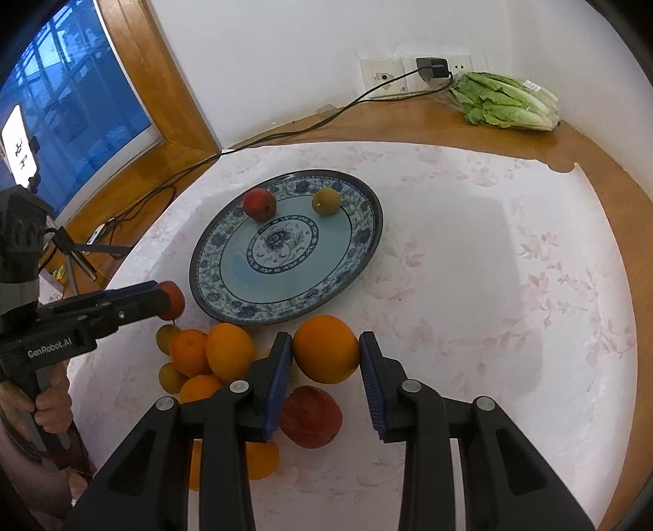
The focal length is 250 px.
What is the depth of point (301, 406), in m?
0.11
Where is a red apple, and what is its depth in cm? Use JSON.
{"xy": [260, 204], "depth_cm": 22.2}
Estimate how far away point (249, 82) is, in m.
0.36
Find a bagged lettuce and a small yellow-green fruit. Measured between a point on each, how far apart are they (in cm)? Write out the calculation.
Bagged lettuce: at (506, 102), depth: about 24.7 cm
Small yellow-green fruit: at (325, 200), depth: about 20.7 cm
Difference in the image plane: about 35.1 cm
Depth difference = 24.7 - 20.7 = 4.0 cm
Total distance = sqrt(difference in the image plane^2 + depth difference^2) = sqrt(35.1^2 + 4.0^2) = 35.3 cm
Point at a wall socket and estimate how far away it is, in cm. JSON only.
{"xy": [384, 76], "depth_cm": 38.3}
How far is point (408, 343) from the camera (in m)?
0.14
